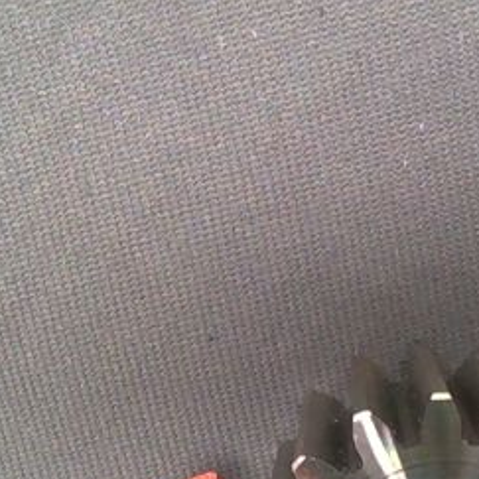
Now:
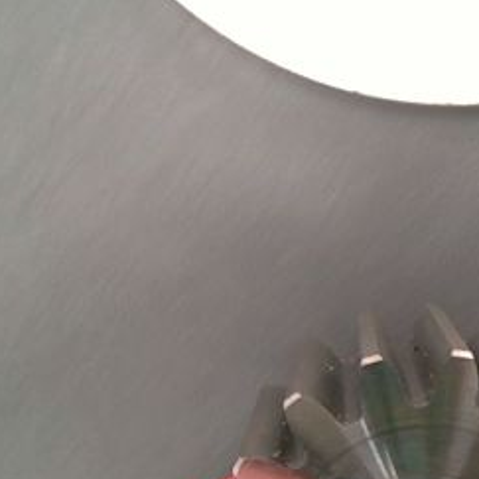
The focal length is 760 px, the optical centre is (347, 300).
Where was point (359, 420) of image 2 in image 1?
moved
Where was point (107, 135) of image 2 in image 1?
out of view
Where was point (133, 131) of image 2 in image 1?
out of view
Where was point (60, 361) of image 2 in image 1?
out of view
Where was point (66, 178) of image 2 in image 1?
out of view
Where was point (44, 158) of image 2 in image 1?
out of view
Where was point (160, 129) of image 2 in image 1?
out of view
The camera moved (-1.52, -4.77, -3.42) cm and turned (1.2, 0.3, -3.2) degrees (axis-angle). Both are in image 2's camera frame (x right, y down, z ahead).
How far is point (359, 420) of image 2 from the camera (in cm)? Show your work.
In image 1: it moved, so can't triangulate
Estimated depth ≈ 7.5 cm
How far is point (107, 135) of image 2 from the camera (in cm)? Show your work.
In image 1: out of view, so can't triangulate
Estimated depth ≈ 12.9 cm
